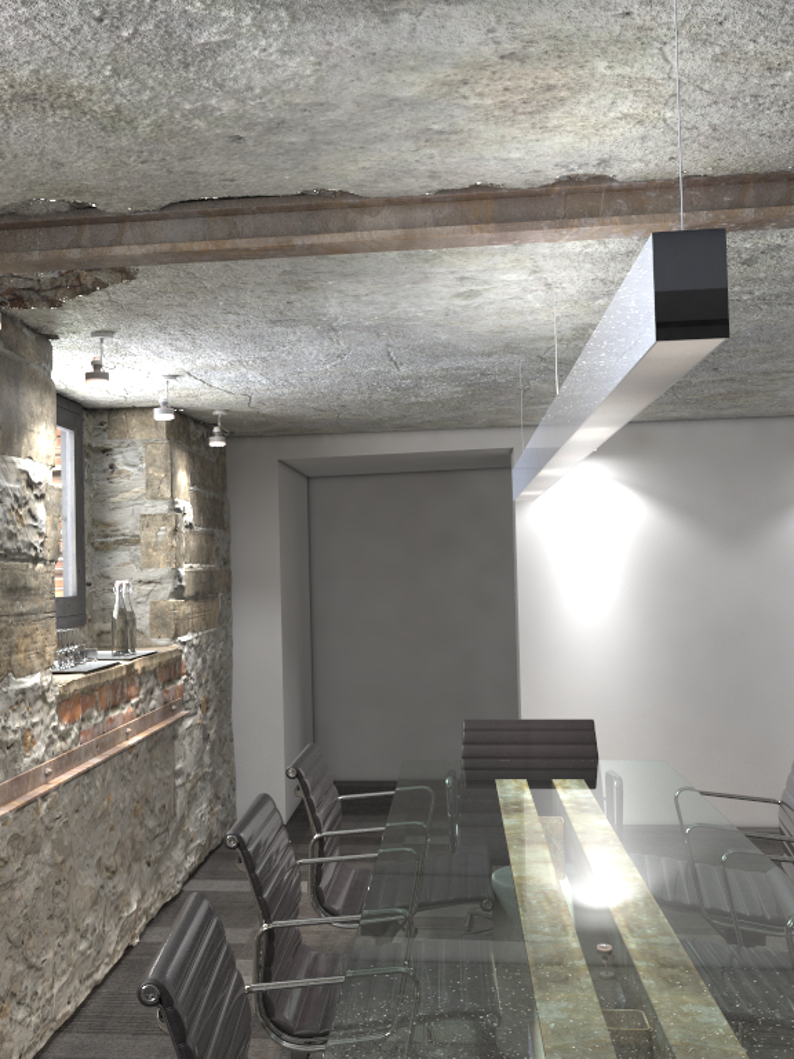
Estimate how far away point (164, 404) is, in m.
4.609
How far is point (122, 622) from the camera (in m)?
4.803
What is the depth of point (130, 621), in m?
4.896
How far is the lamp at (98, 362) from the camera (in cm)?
378.4
